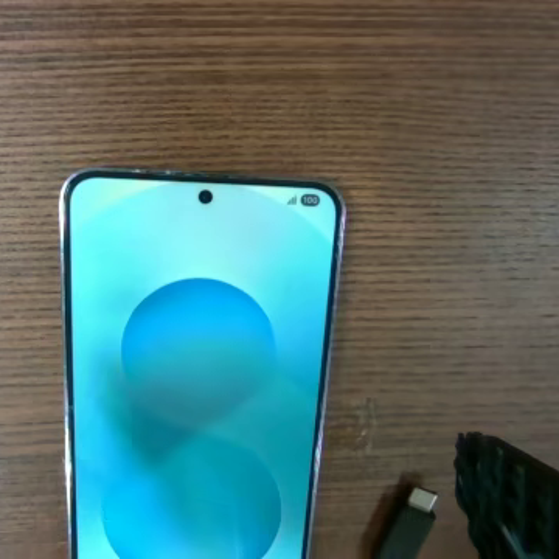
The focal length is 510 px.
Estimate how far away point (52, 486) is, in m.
0.147
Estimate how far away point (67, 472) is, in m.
0.141
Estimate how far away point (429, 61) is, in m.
0.131
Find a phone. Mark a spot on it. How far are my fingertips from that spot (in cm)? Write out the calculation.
Where the fingertips would meet: at (226, 459), depth ≈ 9.5 cm
Phone: at (202, 255), depth ≈ 12.7 cm
Ahead = object depth − fingertip depth = 12.7 − 9.5 = 3.2 cm
Right of the fingertips ≈ -0.6 cm
Down from the fingertips ≈ -4.0 cm
Total distance = √(ahead² + right² + down²) = √(3.2² + (-0.6)² + (-4.0)²) = 5.2 cm
